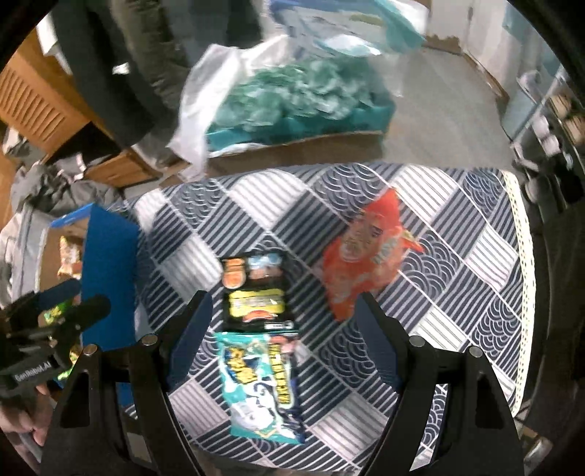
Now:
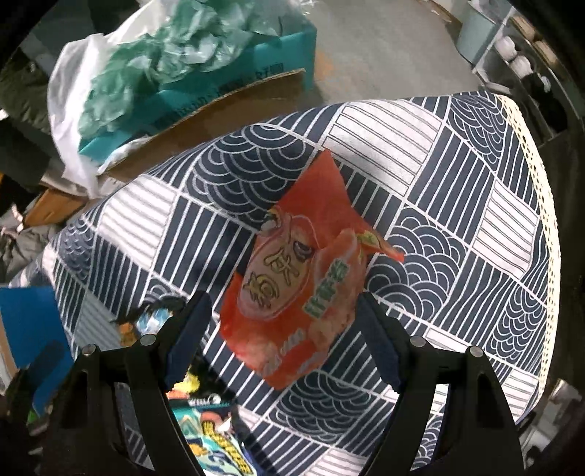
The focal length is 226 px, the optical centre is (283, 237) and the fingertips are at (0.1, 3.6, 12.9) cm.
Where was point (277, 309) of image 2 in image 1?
[357, 258]
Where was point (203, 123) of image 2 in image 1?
[301, 148]
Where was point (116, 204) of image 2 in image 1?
[254, 180]
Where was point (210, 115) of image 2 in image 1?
[308, 144]
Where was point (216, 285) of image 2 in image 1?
[317, 245]
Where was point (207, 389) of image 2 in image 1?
[285, 316]
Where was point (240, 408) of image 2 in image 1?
[298, 342]
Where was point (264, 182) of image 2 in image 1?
[357, 197]
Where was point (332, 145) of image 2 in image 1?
[395, 186]
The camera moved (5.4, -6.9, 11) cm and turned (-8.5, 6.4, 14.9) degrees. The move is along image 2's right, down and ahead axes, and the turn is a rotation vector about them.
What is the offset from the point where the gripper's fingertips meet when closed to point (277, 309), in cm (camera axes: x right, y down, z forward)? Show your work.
Match in image 1: (357, 258)
Lens distortion: small
Without the rotation = (357, 258) rotated by (8.5, -6.4, -14.9) degrees = (329, 209)
Disparity in y = 209 - 309 = -100 px
Pixels from centre = 209 - 237 = -28 px
Depth = (focal length * move down - pixels from centre * move ahead) / disparity = (226 * (-6.9) - (-28) * 11) / (-100) = (-1559.4 - (-308)) / (-100) = -1251.4 / (-100) = 12.5 cm
Right of the camera = (x - centre x) * depth / focal length = (277 - 283) * 12.5 / 226 = -0.3 cm
Down from the camera = (y - centre y) * depth / focal length = (309 - 237) * 12.5 / 226 = 4.0 cm
From the fingertips = (right, down, depth) - fingertips = (-0.3, 4.0, 12.5) - (0.1, 3.6, 12.9) = (-0.4, 0.4, -0.4) cm
Would closing now pinch that exact spot? yes
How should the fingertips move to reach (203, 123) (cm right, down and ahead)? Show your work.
Match in image 1: (301, 148)
Lens distortion: too large to triangulate
Estimated depth: about 26.9 cm
Right of the camera: about -11.0 cm
Down from the camera: about -15.5 cm
From the fingertips = (right, down, depth) - fingertips = (-11.0, -15.5, 26.9) - (0.1, 3.6, 12.9) = (-11.1, -19.1, 14.0) cm
Would closing now pinch that exact spot? no
